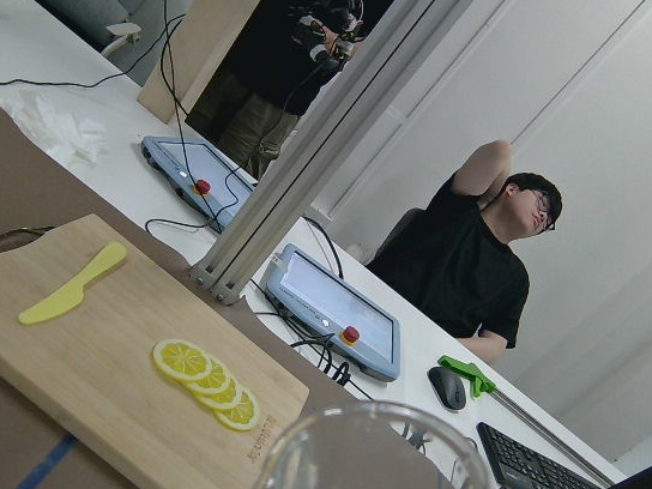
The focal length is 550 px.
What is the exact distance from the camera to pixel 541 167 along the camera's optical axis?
243.1 cm

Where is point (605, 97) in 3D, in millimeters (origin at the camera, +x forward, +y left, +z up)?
(2296, -1150, 604)

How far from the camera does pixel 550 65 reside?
229.2 centimetres

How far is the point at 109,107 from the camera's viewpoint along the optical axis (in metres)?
1.174

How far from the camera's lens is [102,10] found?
85.82 inches

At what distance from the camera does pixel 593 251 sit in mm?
2508

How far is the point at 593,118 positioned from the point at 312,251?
165.4 centimetres

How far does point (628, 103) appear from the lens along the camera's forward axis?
7.506 feet

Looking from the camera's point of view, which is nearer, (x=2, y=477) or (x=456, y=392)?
(x=2, y=477)

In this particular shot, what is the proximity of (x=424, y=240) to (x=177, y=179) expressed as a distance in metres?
0.927

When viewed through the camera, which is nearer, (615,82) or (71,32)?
(71,32)

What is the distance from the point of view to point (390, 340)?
1.104 meters

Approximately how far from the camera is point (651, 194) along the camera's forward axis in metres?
2.391

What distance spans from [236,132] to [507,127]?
130.9 cm

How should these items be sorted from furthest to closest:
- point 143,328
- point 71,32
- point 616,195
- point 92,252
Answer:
point 616,195 → point 71,32 → point 92,252 → point 143,328

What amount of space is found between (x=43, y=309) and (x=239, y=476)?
227mm

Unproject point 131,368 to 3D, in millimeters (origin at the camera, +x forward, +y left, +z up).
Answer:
(501, 177, -113)

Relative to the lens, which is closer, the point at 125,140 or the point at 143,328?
the point at 143,328

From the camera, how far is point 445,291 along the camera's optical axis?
171.0 cm

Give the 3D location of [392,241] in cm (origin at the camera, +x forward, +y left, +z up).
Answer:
(184.3, -22.1, 1.0)

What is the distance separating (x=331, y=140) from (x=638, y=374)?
7.039 ft

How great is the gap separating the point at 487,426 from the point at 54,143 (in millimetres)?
957

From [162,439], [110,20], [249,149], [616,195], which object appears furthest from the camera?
[616,195]
